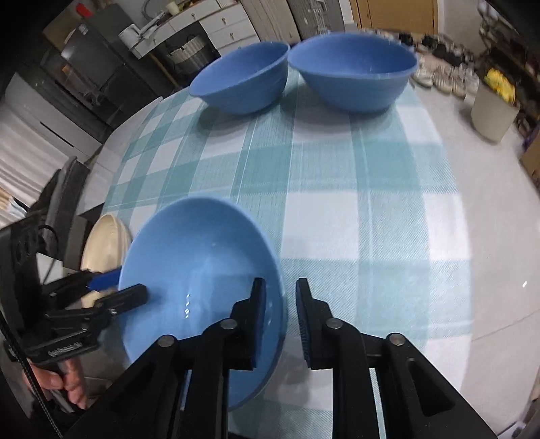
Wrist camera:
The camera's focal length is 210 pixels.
**Give me the depth of the spot at column 106, row 210.**
37.7 centimeters.

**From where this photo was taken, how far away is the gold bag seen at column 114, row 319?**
I don't see the gold bag anywhere in the frame.

**What depth would a depth sensor at the camera report for the spot at column 397, row 77?**
14.0 centimeters.

